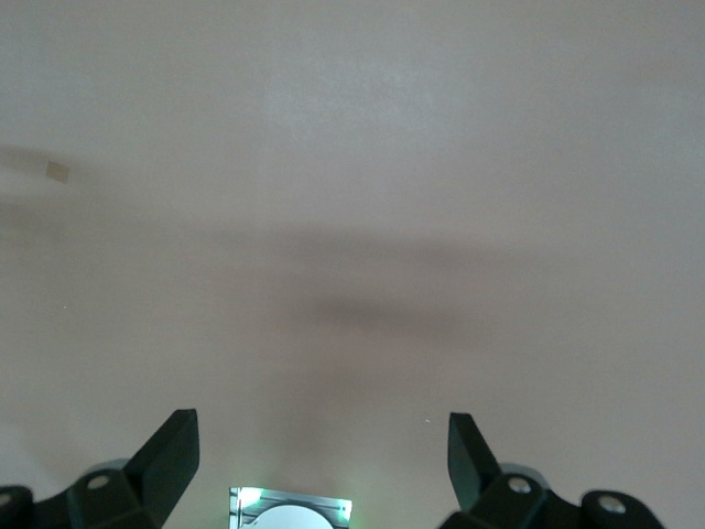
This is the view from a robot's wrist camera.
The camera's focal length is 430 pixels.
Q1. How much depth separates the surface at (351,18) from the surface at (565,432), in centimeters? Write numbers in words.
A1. thirteen centimetres

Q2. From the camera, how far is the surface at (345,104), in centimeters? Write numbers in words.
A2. fifty-three centimetres

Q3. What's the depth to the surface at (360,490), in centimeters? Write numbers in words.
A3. sixty-eight centimetres

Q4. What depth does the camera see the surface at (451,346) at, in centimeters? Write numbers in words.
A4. sixty-one centimetres

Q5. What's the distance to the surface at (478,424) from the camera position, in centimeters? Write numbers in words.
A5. sixty-four centimetres

